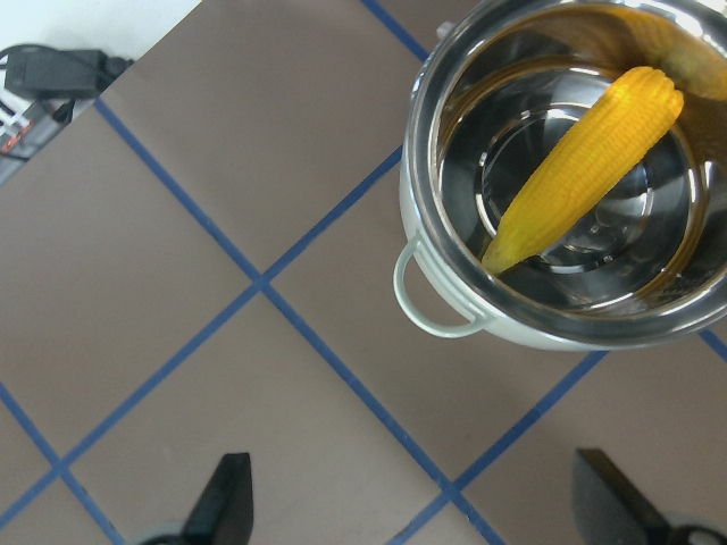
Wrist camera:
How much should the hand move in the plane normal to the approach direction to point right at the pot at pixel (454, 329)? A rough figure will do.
4cm to the right, then 1cm up
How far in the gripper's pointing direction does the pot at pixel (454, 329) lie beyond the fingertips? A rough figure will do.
17cm
